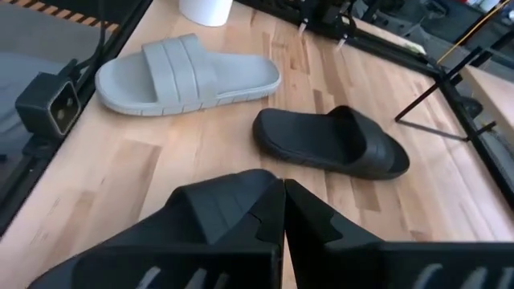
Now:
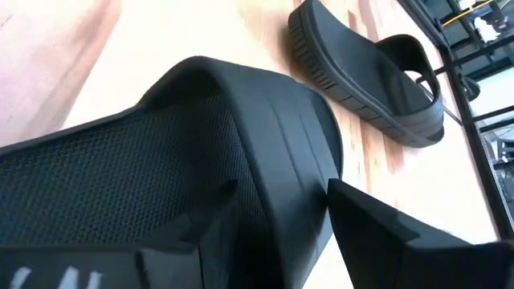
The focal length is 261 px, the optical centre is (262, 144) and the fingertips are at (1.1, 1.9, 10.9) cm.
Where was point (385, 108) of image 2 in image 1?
[336, 161]
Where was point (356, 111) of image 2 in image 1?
[319, 167]
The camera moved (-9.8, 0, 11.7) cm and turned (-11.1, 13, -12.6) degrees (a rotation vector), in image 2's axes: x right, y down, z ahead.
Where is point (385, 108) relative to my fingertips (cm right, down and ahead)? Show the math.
Same point in image 1: (336, 161)
Lens distortion: small
With the camera's turn undone = (336, 161) rotated by (11.1, -13, 12.6) degrees = (275, 120)
Parallax in x = 275 - 385 = -110 px
Pixels from centre = 275 - 262 = 13 px
Depth = (focal length * move right - pixels from centre * move ahead) / parallax = (261 * (-9.8) - 13 * 11.7) / (-110) = (-2557.8 - 152.1) / (-110) = -2709.9 / (-110) = 24.6 cm
Right of the camera = (x - centre x) * depth / focal length = (385 - 262) * 24.6 / 261 = 11.6 cm
Down from the camera = (y - centre y) * depth / focal length = (108 - 144) * 24.6 / 261 = -3.4 cm
From the fingertips = (right, down, depth) - fingertips = (11.6, -3.4, 24.6) - (1.1, 1.9, 10.9) = (10.5, -5.3, 13.7) cm
Is that point where the fingertips would close? no
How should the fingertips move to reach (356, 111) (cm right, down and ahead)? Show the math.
Same point in image 1: (319, 167)
Lens distortion: small
With the camera's turn undone = (319, 167) rotated by (11.1, -13, 12.6) degrees = (258, 122)
Parallax in x = 258 - 356 = -98 px
Pixels from centre = 258 - 262 = -4 px
Depth = (focal length * move right - pixels from centre * move ahead) / parallax = (261 * (-9.8) - (-4) * 11.7) / (-98) = (-2557.8 - (-46.8)) / (-98) = -2511 / (-98) = 25.6 cm
Right of the camera = (x - centre x) * depth / focal length = (356 - 262) * 25.6 / 261 = 9.2 cm
Down from the camera = (y - centre y) * depth / focal length = (111 - 144) * 25.6 / 261 = -3.2 cm
From the fingertips = (right, down, depth) - fingertips = (9.2, -3.2, 25.6) - (1.1, 1.9, 10.9) = (8.1, -5.1, 14.7) cm
Is that point where the fingertips would close? no
